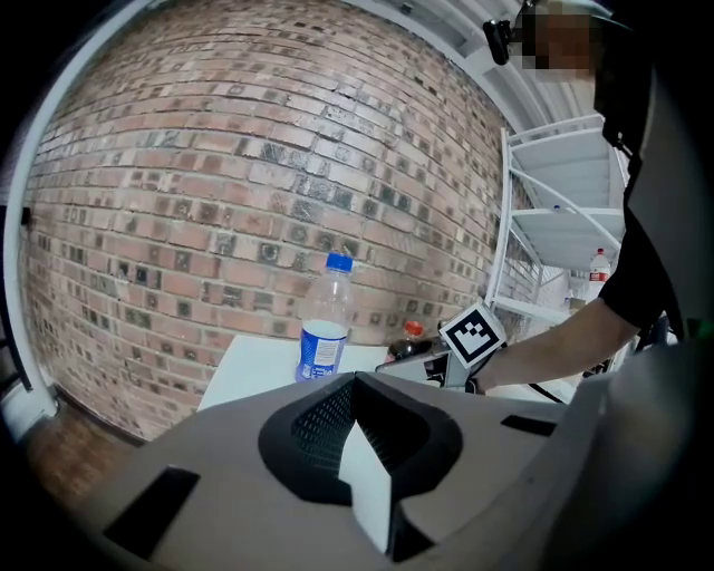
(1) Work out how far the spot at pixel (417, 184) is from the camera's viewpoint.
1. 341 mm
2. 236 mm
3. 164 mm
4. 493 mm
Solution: 4.
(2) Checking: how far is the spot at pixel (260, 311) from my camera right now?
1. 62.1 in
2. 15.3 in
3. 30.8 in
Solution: 2.
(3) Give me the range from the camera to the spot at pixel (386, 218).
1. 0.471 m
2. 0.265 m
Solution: 1.
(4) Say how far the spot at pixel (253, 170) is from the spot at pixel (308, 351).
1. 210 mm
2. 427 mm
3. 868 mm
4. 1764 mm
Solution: 2.
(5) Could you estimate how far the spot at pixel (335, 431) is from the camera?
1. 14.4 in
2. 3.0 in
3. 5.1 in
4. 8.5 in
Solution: 2.
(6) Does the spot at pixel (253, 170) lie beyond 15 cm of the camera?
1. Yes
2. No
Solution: 1.
